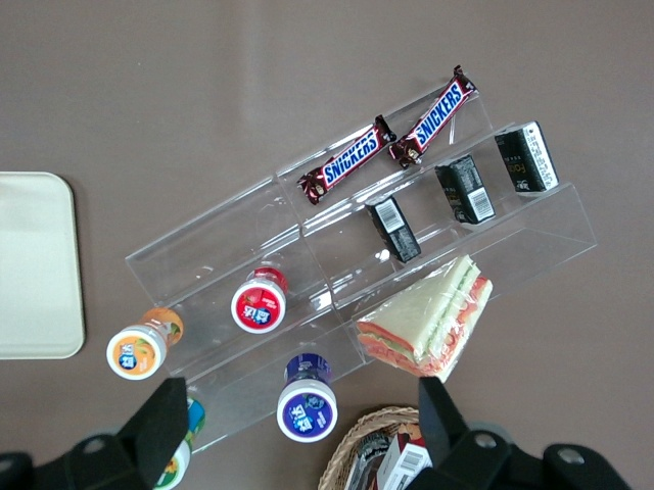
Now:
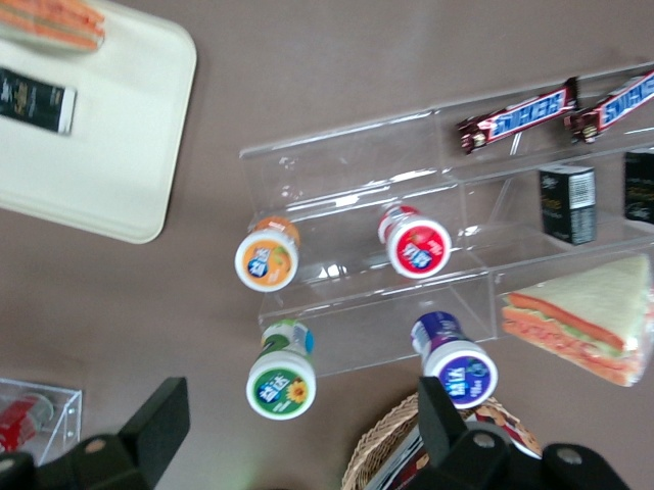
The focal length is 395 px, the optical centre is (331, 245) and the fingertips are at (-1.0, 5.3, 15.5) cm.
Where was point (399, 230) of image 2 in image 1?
[232, 297]
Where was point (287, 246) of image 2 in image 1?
[147, 336]
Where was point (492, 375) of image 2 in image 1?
[330, 404]
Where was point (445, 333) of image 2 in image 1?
[295, 375]
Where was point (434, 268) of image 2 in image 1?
[276, 320]
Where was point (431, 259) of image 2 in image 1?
[270, 314]
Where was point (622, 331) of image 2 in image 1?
[414, 338]
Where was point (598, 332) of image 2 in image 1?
[402, 342]
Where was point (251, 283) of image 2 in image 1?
[127, 375]
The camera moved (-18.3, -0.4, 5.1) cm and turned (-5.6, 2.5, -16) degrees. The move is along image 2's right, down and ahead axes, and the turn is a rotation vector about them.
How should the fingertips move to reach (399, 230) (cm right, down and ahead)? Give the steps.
In image 1: (232, 297)
Lens distortion: small
Without the rotation = (232, 297) rotated by (5.6, -2.5, 16) degrees = (209, 227)
Parallax in x = 209 - 399 = -190 px
Pixels from centre = 209 - 331 = -122 px
Depth = (focal length * move right - pixels from centre * move ahead) / parallax = (395 * (-18.3) - (-122) * 5.1) / (-190) = (-7228.5 - (-622.2)) / (-190) = -6606.3 / (-190) = 34.8 cm
Right of the camera = (x - centre x) * depth / focal length = (399 - 331) * 34.8 / 395 = 6.0 cm
Down from the camera = (y - centre y) * depth / focal length = (230 - 245) * 34.8 / 395 = -1.3 cm
Offset = (right, down, depth) - fingertips = (6.0, -1.3, 34.8) - (-1.0, 5.3, 15.5) = (7.0, -6.6, 19.3) cm
Between the fingers? no
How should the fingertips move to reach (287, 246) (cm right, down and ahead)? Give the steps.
In image 1: (147, 336)
Lens distortion: small
Without the rotation = (147, 336) rotated by (5.6, -2.5, 16) degrees = (115, 241)
Parallax in x = 115 - 287 = -172 px
Pixels from centre = 115 - 331 = -216 px
Depth = (focal length * move right - pixels from centre * move ahead) / parallax = (395 * (-18.3) - (-216) * 5.1) / (-172) = (-7228.5 - (-1101.6)) / (-172) = -6126.9 / (-172) = 35.6 cm
Right of the camera = (x - centre x) * depth / focal length = (287 - 331) * 35.6 / 395 = -4.0 cm
Down from the camera = (y - centre y) * depth / focal length = (246 - 245) * 35.6 / 395 = 0.1 cm
Offset = (right, down, depth) - fingertips = (-4.0, 0.1, 35.6) - (-1.0, 5.3, 15.5) = (-3.0, -5.2, 20.1) cm
Between the fingers? no
